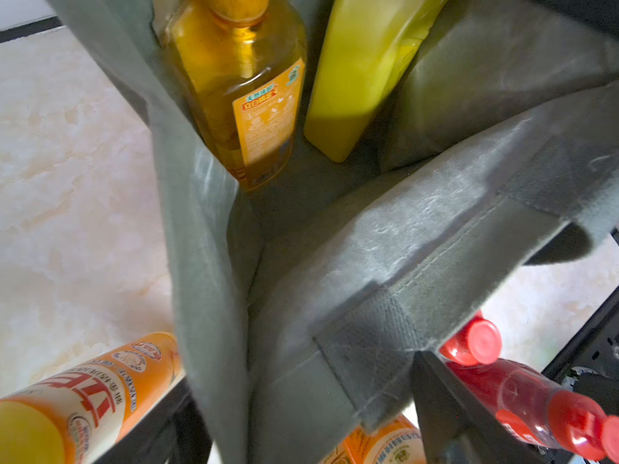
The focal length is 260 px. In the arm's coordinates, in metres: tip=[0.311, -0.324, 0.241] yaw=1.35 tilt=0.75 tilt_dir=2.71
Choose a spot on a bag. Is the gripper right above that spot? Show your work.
Bag: pixel (358, 258)
Where the gripper would land: (281, 318)
Error right in the image: about 0.019 m
Error up in the image: about 0.039 m
Image right, in the arm's axes = (cos(yaw), sin(yaw)) = (cos(1.35), sin(1.35)) = (0.219, 0.976)
Image up, in the arm's axes = (-sin(yaw), cos(yaw)) = (-0.976, 0.219)
Move = error right * image right + error up * image up = 0.019 * (0.219, 0.976) + 0.039 * (-0.976, 0.219) = (-0.034, 0.027) m
Goal = tip + move = (0.311, -0.324) + (-0.034, 0.027) = (0.277, -0.297) m
Length of the move = sqrt((-0.034)^2 + 0.027^2) = 0.043 m
Lined up (within 0.02 m)? 0.043 >= 0.02, so no
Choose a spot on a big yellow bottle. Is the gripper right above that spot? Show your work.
Big yellow bottle: pixel (234, 44)
Where the gripper would land: (281, 318)
Error right in the image: about -0.043 m
Error up in the image: about 0.160 m
Image right, in the arm's axes = (cos(yaw), sin(yaw)) = (cos(1.35), sin(1.35)) = (0.219, 0.976)
Image up, in the arm's axes = (-sin(yaw), cos(yaw)) = (-0.976, 0.219)
Move = error right * image right + error up * image up = -0.043 * (0.219, 0.976) + 0.160 * (-0.976, 0.219) = (-0.166, -0.007) m
Goal = tip + move = (0.311, -0.324) + (-0.166, -0.007) = (0.145, -0.331) m
Length of the move = sqrt((-0.166)^2 + (-0.007)^2) = 0.166 m
Lined up (within 0.02 m)? 0.166 >= 0.02, so no
